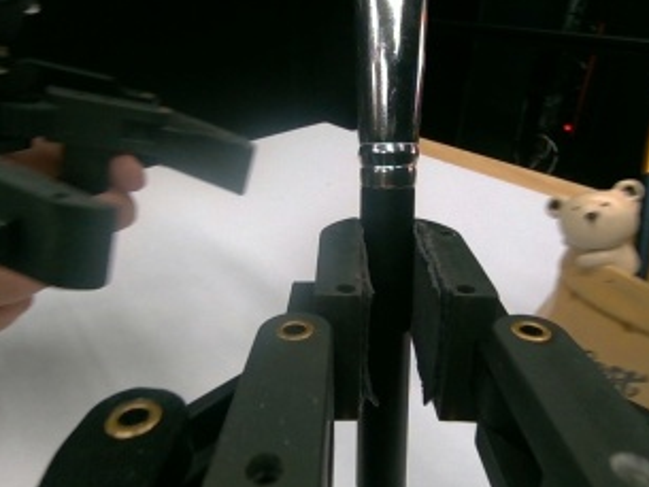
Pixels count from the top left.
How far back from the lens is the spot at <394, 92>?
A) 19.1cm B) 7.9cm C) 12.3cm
B
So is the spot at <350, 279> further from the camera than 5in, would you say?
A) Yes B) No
B
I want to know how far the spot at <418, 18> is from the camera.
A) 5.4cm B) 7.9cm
B
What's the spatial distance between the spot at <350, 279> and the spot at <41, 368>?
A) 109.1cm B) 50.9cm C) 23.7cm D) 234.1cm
C
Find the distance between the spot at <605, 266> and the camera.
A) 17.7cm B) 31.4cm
A
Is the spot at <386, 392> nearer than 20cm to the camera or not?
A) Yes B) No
A
